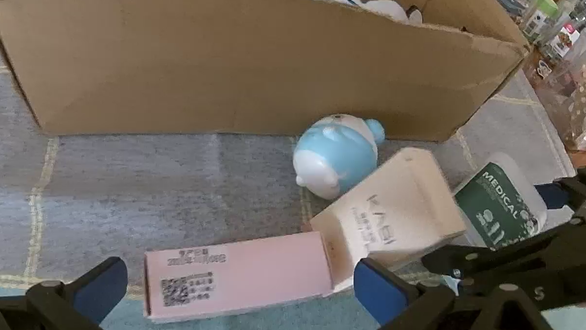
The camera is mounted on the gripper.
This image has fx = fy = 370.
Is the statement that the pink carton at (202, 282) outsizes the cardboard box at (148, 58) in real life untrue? yes
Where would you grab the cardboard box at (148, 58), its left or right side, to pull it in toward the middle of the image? right
